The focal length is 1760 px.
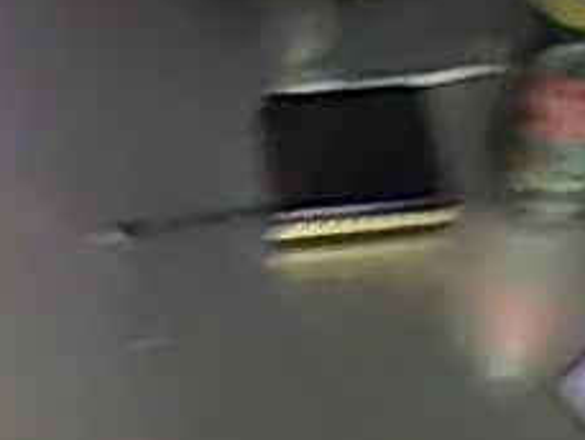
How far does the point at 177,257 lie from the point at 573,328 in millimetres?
199

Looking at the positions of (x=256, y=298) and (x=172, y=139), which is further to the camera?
(x=172, y=139)

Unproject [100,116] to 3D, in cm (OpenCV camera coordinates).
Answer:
(-11.9, -6.4, 109.1)

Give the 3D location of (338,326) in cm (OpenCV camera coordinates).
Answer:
(2.2, 5.0, 83.7)

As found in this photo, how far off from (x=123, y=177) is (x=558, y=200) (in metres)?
0.352

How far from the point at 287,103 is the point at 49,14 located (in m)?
0.239

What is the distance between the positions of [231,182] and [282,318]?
10.51 inches

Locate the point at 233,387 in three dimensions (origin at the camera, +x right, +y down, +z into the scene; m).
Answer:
(-0.028, 0.079, 0.830)

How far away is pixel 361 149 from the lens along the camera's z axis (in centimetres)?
90.2

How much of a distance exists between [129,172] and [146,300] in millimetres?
295

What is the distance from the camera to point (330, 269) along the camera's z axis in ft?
2.806

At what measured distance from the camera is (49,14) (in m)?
1.079

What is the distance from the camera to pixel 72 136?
1100 millimetres

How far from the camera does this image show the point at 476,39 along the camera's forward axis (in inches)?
38.87

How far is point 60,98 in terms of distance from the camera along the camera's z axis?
1092 millimetres

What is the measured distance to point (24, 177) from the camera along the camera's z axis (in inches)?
43.43

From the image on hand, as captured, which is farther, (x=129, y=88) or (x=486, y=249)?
(x=129, y=88)

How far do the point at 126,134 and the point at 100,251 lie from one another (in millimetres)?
282

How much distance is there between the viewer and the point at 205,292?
817mm

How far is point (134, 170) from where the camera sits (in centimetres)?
110.0

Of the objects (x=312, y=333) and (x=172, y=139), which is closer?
(x=312, y=333)
